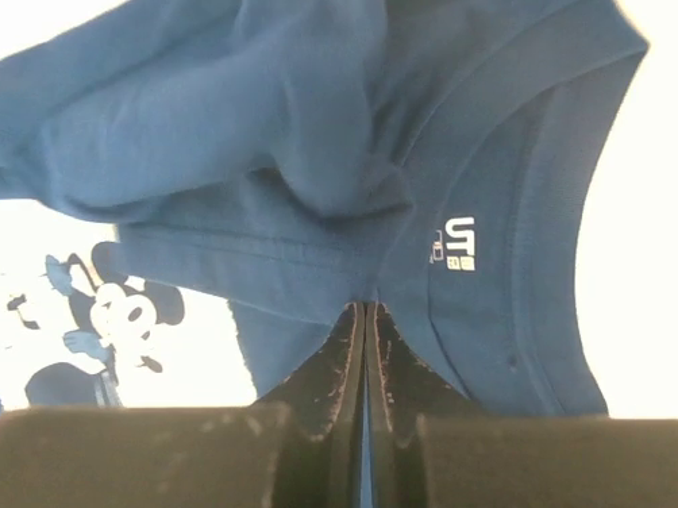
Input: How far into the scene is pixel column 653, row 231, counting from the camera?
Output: 18.4 centimetres
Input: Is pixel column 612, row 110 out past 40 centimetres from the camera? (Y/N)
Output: N
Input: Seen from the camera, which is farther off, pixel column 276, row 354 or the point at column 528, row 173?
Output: Pixel column 276, row 354
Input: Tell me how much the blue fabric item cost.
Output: Can't tell its price from the photo.
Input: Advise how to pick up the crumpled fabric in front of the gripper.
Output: Pinch a raised fold and lift gently.
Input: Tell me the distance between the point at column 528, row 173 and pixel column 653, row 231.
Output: 4.9 centimetres
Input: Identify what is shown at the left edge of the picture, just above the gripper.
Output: It is a cartoon mouse design, which looks like Mickey Mouse, on a white background.
